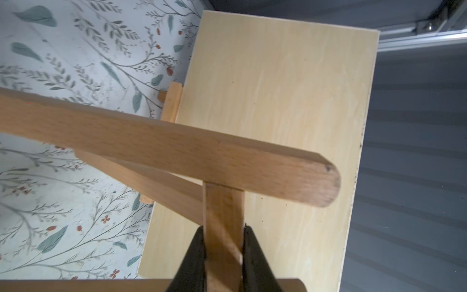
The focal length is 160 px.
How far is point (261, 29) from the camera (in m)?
0.28
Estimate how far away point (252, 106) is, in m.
0.27
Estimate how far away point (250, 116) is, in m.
0.27
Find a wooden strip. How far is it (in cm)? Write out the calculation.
Location: (219, 242)
Opposite edges: (203, 237), (242, 237)
Apparent size = 242 − 203 = 39 px
Real size ≈ 1.7 cm
Distance = focal length × real size ÷ apparent size = 160 × 1.7 ÷ 39 = 7.0 cm
